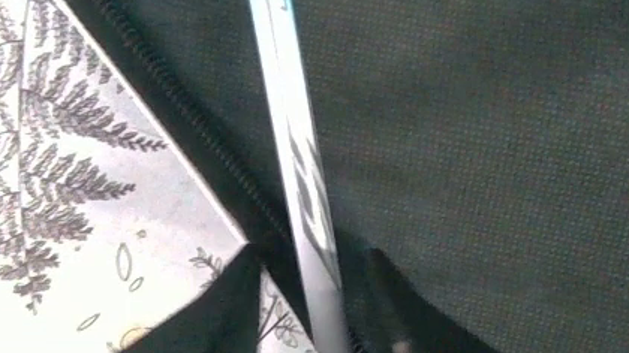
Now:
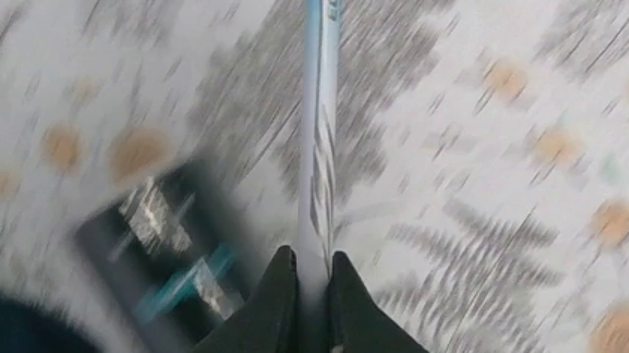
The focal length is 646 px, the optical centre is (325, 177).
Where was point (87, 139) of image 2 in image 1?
out of view
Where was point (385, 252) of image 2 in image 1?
out of view
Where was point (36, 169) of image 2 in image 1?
out of view
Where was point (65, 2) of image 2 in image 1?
out of view
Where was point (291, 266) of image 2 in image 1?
on the gripper
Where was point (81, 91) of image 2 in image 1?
out of view
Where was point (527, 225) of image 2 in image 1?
out of view
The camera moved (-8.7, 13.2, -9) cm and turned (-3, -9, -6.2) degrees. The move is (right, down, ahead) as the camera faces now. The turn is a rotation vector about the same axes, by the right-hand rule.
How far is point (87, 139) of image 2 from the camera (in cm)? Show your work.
Match in image 1: out of view, so can't triangulate
Estimated depth ≈ 29.9 cm
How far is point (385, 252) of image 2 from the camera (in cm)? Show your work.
Match in image 1: out of view, so can't triangulate
Estimated depth ≈ 29.1 cm
